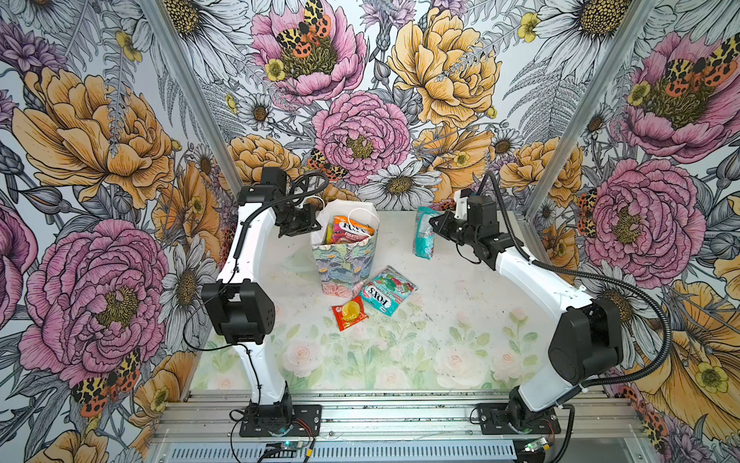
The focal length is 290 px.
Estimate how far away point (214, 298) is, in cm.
48.8
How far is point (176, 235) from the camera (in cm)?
82.3
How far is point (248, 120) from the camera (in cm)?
96.5
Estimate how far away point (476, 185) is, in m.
1.180
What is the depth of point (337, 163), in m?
1.089
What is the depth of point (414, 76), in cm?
86.8
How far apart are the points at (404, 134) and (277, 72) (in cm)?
43.2
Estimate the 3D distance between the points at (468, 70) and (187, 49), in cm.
79.1
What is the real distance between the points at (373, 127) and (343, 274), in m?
0.500
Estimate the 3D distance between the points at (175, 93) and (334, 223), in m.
0.568
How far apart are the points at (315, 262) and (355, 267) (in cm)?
11.9
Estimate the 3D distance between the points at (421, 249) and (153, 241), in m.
0.712
